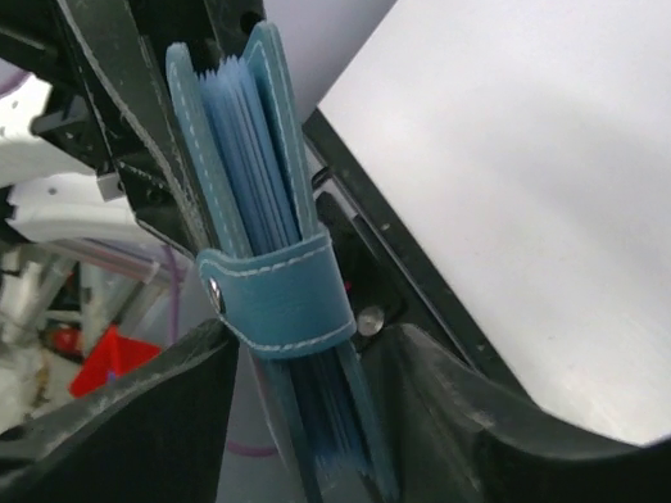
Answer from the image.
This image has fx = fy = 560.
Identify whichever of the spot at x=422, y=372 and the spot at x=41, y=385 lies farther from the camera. The spot at x=41, y=385 is more distant.
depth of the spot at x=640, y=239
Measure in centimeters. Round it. Roughly 37 cm from the viewpoint.
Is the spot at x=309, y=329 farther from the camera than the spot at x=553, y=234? No.
